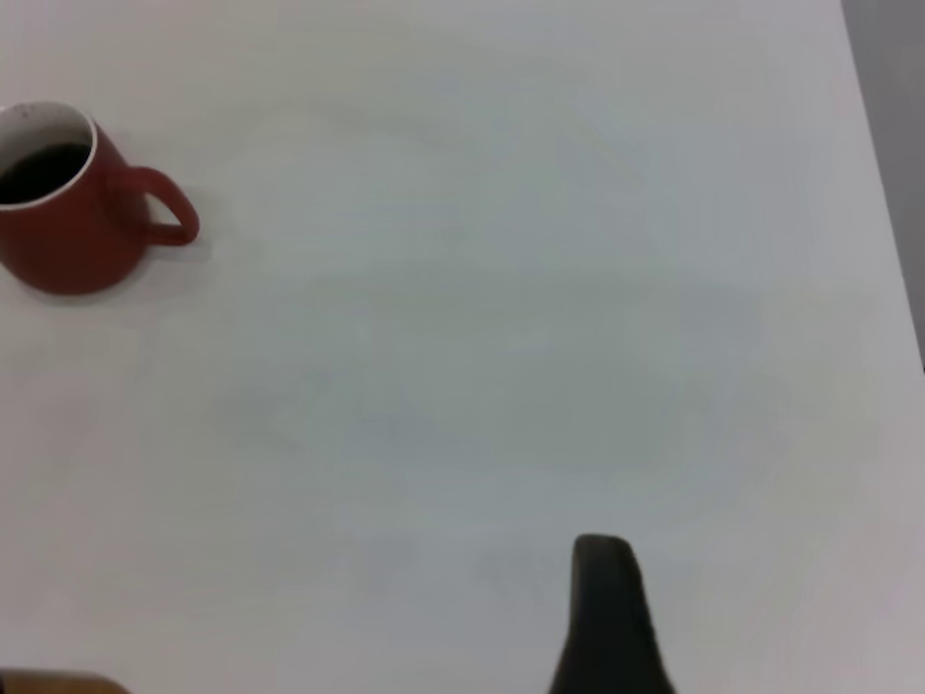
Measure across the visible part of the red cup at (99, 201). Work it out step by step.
True size ≈ 10.1 cm
Edge pixels: (99, 127), (99, 289)
Size in the image = 289 - 127 = 162 px
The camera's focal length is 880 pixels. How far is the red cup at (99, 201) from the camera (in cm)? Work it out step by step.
Depth = focal length × true size / size in the image = 880 × 10.1 / 162 = 54.9 cm
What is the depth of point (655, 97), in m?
0.633
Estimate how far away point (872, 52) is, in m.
0.730
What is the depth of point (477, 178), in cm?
59.9
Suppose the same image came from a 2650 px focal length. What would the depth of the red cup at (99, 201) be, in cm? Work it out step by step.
Depth = focal length × true size / size in the image = 2650 × 10.1 / 162 = 165.2 cm
